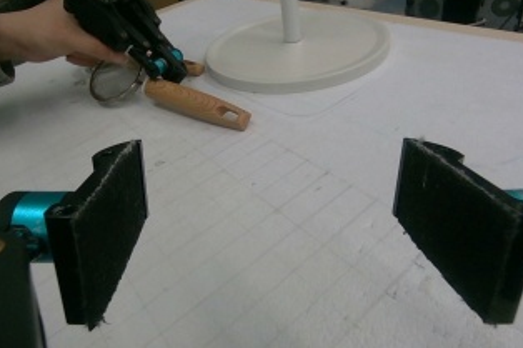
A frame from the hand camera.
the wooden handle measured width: 2.4 cm.
